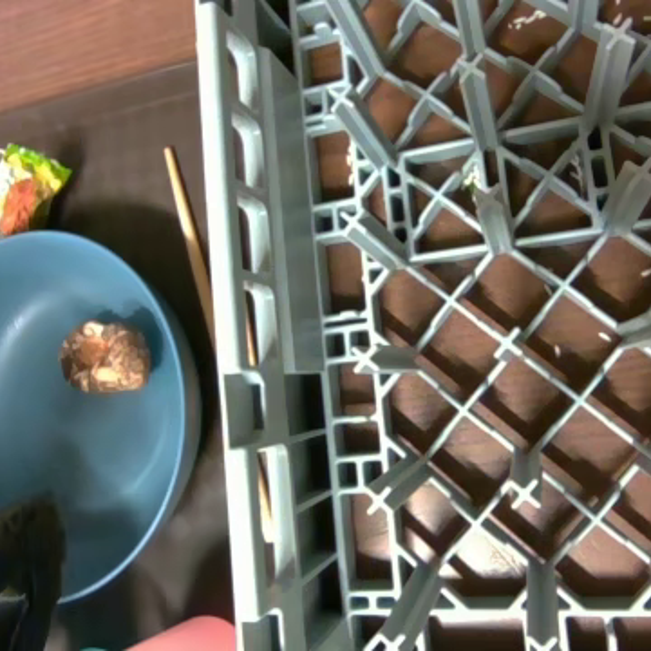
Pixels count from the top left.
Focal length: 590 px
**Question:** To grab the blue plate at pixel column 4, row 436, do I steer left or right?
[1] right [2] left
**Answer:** [2] left

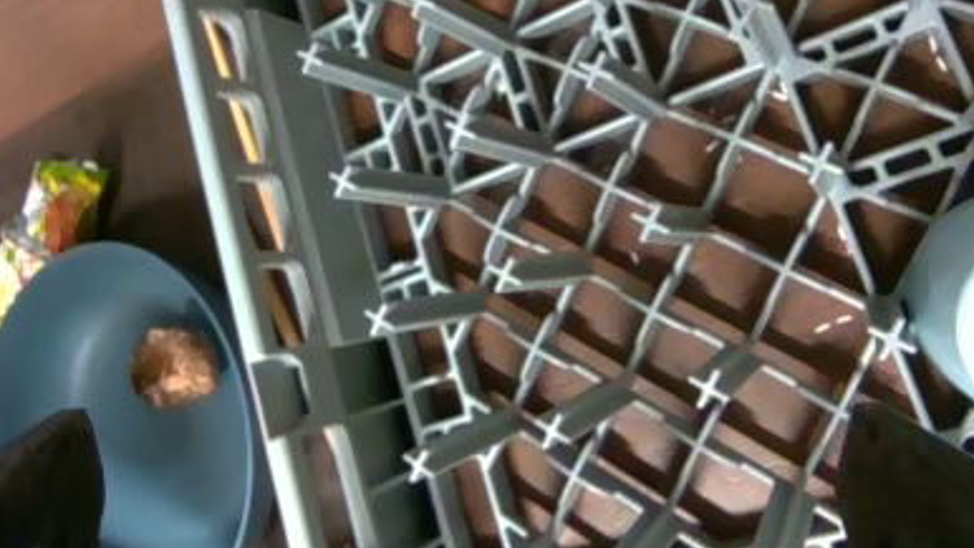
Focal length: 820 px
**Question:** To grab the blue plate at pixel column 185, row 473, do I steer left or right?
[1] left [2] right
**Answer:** [1] left

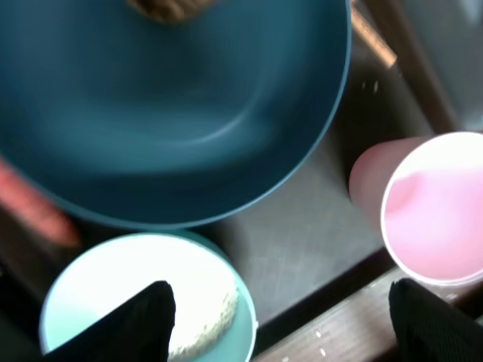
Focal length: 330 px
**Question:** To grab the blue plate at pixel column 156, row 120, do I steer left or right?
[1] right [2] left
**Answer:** [2] left

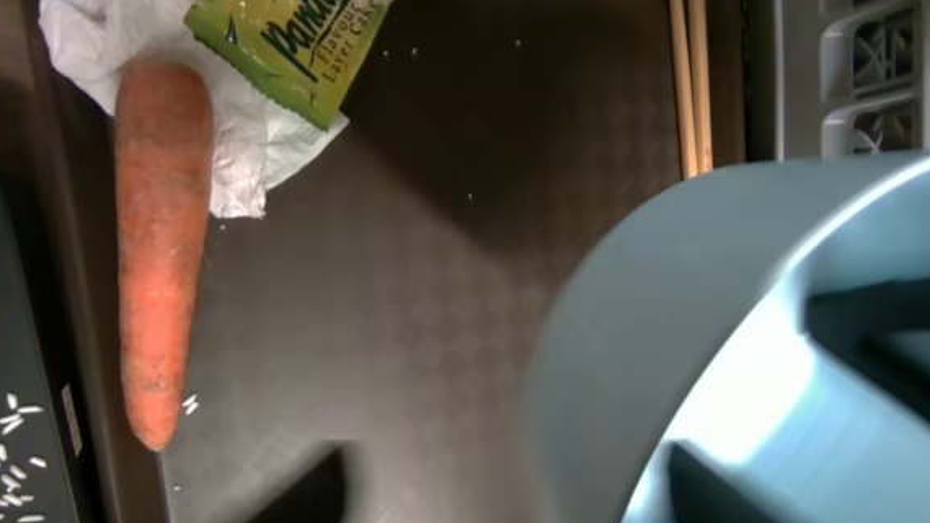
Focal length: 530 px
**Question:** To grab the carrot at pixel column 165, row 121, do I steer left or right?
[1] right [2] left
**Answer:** [2] left

